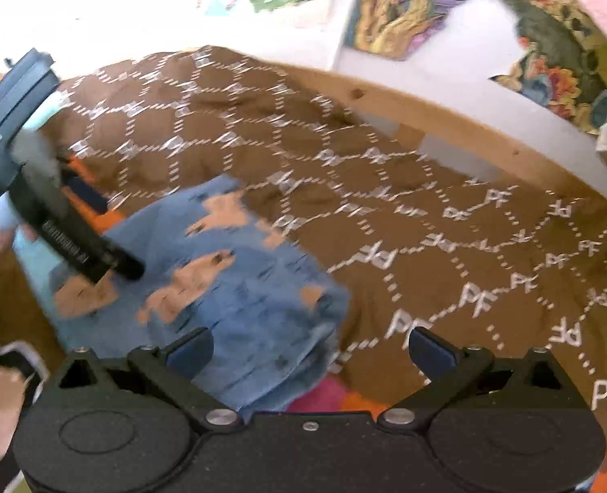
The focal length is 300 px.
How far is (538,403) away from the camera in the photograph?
4.7cm

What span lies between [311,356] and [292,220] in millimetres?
169

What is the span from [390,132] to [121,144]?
1.373 feet

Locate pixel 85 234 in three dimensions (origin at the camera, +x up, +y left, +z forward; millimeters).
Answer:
(8, 130, 147)

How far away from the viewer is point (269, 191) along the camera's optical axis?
0.34 metres

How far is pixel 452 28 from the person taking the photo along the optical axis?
0.39 metres

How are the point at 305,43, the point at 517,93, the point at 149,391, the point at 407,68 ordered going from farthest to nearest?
1. the point at 305,43
2. the point at 407,68
3. the point at 517,93
4. the point at 149,391

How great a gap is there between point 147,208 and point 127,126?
189 mm

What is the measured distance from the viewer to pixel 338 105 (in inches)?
18.80

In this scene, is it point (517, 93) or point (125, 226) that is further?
point (517, 93)

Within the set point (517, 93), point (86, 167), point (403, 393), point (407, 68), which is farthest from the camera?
point (407, 68)

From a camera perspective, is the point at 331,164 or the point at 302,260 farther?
the point at 331,164

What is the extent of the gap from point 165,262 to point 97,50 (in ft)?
4.39

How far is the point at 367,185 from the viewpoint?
1.325 ft

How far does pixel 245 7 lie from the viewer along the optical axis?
1.839 feet

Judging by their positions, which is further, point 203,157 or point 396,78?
point 396,78

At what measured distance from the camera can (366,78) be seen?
0.51 meters

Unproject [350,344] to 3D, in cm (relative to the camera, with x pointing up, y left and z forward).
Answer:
(-7.5, -3.6, 22.3)

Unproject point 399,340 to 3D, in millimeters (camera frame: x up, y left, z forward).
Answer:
(-73, -74, 220)

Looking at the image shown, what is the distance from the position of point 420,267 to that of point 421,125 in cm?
30.0

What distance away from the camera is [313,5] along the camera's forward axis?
49.1 cm

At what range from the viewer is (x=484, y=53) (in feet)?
1.25

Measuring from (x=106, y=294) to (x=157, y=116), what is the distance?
0.27m
